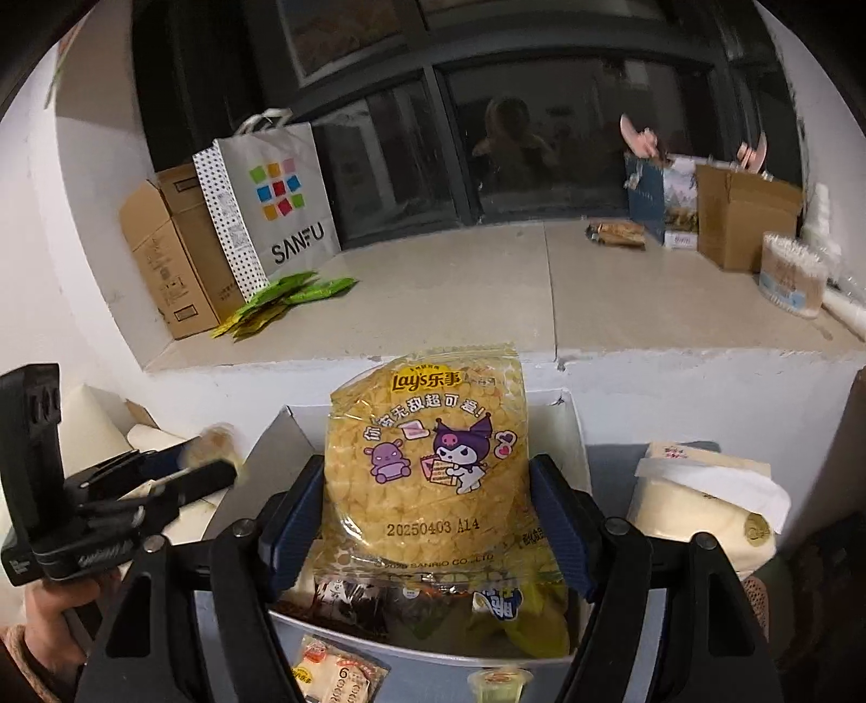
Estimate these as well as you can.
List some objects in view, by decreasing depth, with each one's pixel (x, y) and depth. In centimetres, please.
1. white paper shopping bag: [266, 196]; 62.1 cm
2. green snack packet: [313, 292]; 55.9 cm
3. brown cardboard box: [167, 225]; 49.0 cm
4. blue box: [644, 185]; 44.5 cm
5. small snack packet: [627, 233]; 44.4 cm
6. small snack packet: [349, 608]; 19.9 cm
7. small snack packet: [531, 614]; 15.6 cm
8. brown snack bag: [426, 468]; 10.7 cm

